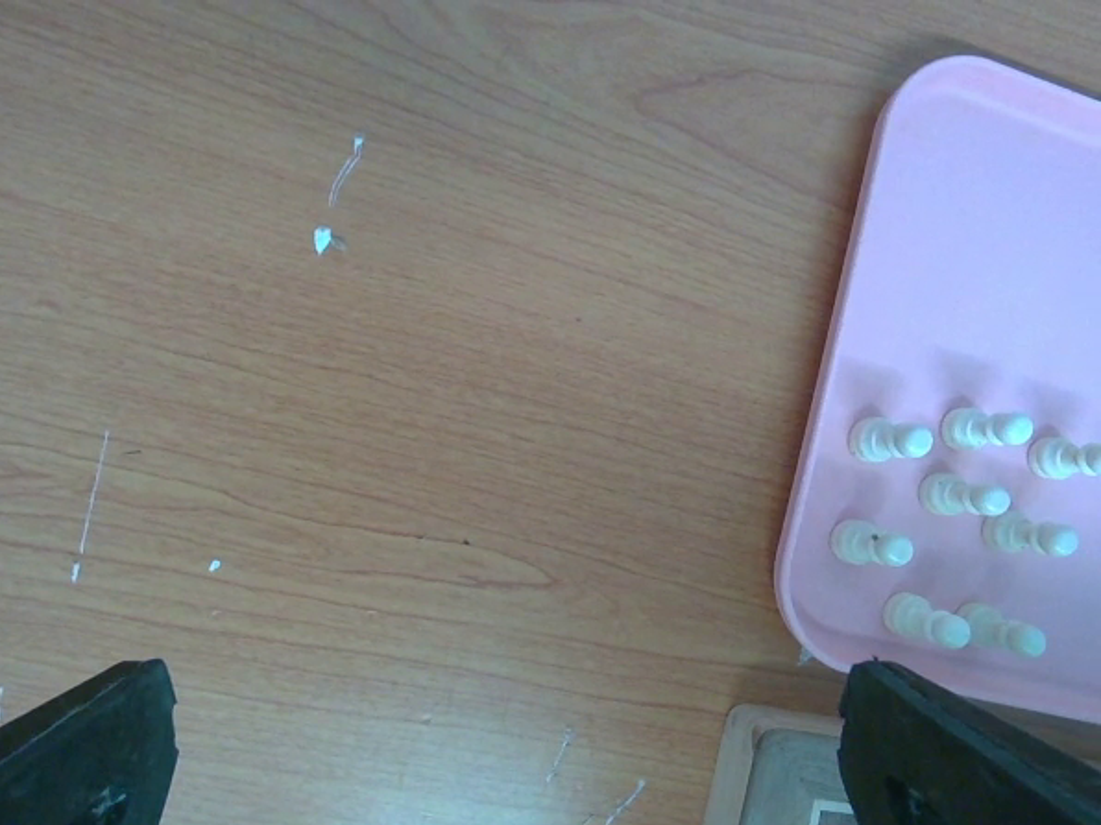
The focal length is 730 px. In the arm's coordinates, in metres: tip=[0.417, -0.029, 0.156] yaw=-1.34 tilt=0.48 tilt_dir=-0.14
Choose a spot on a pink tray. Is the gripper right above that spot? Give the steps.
Pink tray: at (967, 305)
Where the gripper would land: (427, 557)
Offset right in the picture ≈ 0.197 m
Offset up in the picture ≈ 0.088 m
Picture right, in the arm's axes = (cos(yaw), sin(yaw)) = (cos(-1.34), sin(-1.34)) = (0.229, -0.973)
Picture up, in the arm's axes = (-sin(yaw), cos(yaw)) = (0.973, 0.229)
Move = offset right × picture right + offset up × picture up = 0.197 × (0.229, -0.973) + 0.088 × (0.973, 0.229) = (0.131, -0.172) m
New position = tip + move = (0.417, -0.029) + (0.131, -0.172) = (0.548, -0.201) m
Length of the move = √(0.131² + (-0.172)²) = 0.216 m
Lined up (within 0.02 m)? 0.216 ≥ 0.02, so no
